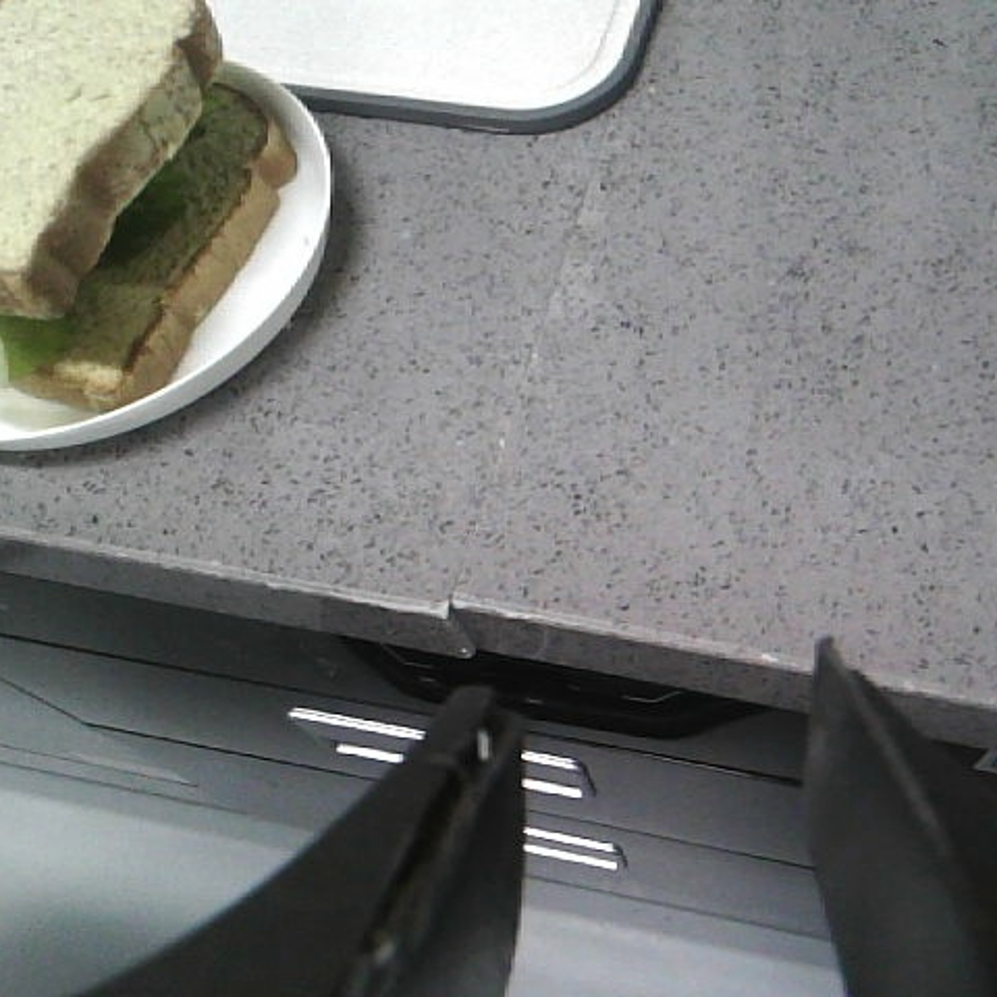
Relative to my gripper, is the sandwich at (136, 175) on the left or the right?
left
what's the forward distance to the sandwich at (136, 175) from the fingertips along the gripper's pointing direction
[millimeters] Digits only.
231
